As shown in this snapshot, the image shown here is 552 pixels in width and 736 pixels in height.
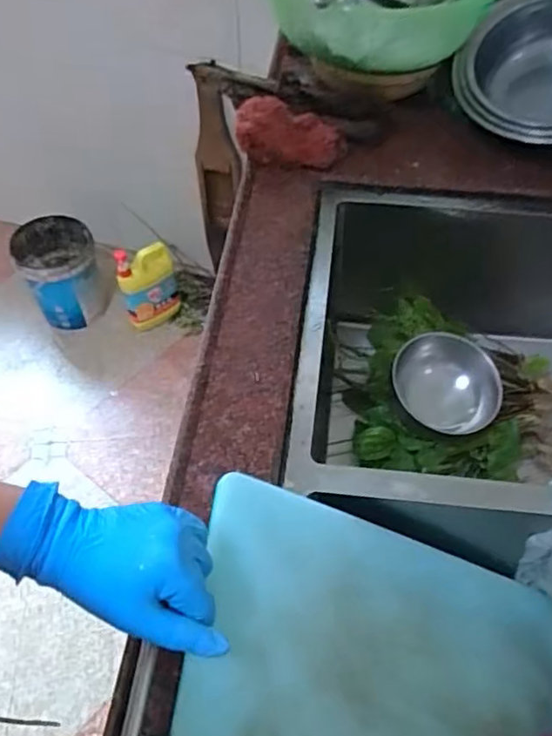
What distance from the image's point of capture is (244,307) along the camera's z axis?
0.668 metres

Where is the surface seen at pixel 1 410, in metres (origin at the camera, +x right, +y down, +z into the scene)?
(-0.719, 0.117, 1.619)

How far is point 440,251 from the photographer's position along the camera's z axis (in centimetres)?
82.9

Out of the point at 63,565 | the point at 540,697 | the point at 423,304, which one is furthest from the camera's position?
the point at 423,304

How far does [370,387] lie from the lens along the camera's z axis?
0.836 meters

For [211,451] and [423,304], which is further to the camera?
[423,304]

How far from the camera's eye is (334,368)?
0.874 metres

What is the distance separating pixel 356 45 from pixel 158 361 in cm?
101.0

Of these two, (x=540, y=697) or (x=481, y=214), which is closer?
(x=540, y=697)

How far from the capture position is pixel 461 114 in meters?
0.876

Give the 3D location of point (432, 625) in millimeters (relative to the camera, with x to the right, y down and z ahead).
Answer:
(135, 222, 502)

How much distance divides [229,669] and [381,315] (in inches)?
23.14

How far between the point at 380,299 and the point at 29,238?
1.193m

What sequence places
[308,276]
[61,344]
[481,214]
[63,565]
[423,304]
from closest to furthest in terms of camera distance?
[63,565], [308,276], [481,214], [423,304], [61,344]

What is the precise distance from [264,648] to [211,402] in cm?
24.0

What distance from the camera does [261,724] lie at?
39.2 centimetres

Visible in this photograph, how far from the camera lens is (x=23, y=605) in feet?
4.074

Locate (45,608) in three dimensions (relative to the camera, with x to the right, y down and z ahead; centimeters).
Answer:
(-48.7, 50.7, 124.3)

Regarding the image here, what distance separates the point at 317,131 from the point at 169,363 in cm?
92.6

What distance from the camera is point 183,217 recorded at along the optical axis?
212.1cm

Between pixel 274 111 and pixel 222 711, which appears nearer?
pixel 222 711

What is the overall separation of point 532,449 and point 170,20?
1.282 metres

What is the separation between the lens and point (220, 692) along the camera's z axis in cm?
39.4
